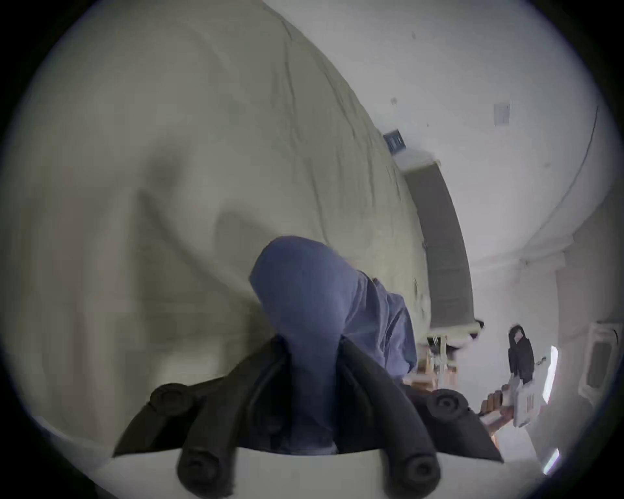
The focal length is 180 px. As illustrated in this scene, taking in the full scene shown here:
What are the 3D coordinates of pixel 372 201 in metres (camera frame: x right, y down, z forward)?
(0.145, -0.119, 0.423)

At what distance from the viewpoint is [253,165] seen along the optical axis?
17.0 centimetres

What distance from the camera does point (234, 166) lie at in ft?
0.50

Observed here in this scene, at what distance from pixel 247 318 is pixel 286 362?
6.9 cm

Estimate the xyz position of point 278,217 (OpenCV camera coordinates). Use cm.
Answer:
(-3.4, -3.4, 18.4)

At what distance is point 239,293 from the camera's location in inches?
5.31

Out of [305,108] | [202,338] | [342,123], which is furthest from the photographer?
[342,123]

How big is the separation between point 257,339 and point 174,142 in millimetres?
177

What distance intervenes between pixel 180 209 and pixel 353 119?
70.3cm

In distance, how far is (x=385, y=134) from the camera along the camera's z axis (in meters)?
1.02

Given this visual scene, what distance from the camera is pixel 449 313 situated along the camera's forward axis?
816 mm

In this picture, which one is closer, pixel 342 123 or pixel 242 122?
pixel 242 122

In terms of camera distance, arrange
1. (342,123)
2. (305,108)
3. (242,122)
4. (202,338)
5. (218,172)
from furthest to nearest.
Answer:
(342,123) > (305,108) > (242,122) > (218,172) > (202,338)

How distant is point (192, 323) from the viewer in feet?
0.33

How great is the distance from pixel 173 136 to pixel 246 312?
16.1 cm

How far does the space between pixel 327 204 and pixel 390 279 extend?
260mm

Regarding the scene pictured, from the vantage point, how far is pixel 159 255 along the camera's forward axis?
94 mm

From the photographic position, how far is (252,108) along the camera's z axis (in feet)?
0.59

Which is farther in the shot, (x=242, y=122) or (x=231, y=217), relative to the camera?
(x=242, y=122)

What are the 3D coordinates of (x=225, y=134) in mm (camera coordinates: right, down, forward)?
(-86, -115, 147)

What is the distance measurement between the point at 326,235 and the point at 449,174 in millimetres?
1734

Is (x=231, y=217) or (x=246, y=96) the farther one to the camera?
(x=246, y=96)

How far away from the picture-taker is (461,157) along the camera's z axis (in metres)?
1.06
